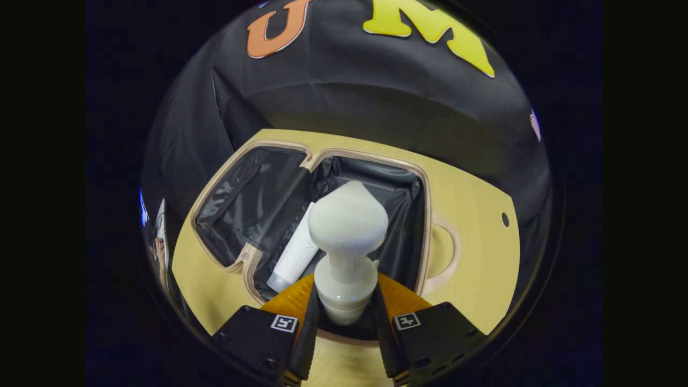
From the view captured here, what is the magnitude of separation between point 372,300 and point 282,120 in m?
0.54

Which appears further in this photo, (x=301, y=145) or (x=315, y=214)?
(x=301, y=145)

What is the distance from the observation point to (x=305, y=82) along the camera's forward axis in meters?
0.34

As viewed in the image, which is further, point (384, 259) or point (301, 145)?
point (301, 145)

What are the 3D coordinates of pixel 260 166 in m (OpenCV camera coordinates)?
(-0.182, -0.112, 0.362)

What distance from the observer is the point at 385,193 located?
1.101ft

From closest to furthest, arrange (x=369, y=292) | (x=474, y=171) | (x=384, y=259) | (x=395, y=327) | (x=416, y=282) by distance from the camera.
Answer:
(x=395, y=327)
(x=369, y=292)
(x=416, y=282)
(x=384, y=259)
(x=474, y=171)

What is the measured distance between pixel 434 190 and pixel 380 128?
259mm

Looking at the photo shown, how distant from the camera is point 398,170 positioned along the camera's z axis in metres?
0.32

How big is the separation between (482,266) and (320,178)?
40.3 centimetres

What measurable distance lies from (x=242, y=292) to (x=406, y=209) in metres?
0.35

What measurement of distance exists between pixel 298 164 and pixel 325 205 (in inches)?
11.46

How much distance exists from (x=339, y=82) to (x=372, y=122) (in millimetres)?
167

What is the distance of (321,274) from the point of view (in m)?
0.11

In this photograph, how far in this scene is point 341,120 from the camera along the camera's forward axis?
1.514 ft

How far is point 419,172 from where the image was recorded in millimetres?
299

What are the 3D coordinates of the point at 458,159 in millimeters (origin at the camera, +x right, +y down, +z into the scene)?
(403, -194, 486)

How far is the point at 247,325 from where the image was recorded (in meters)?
0.06

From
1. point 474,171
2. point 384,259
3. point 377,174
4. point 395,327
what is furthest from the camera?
point 474,171

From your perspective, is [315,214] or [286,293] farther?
[286,293]

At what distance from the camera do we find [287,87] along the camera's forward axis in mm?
349

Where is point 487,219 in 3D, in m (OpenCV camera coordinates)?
(0.360, 0.026, 0.324)

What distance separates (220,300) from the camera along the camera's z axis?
0.24 metres
